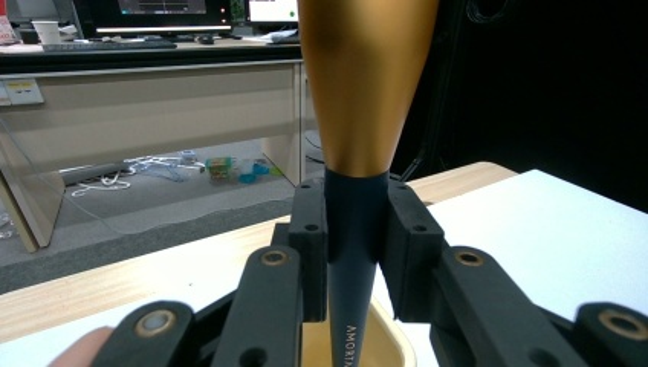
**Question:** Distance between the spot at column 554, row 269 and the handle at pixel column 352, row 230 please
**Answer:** Approx. 38.2 cm

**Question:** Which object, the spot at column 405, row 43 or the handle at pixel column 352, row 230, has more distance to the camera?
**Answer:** The handle at pixel column 352, row 230

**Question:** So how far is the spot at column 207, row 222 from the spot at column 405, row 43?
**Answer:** Approx. 164.2 cm

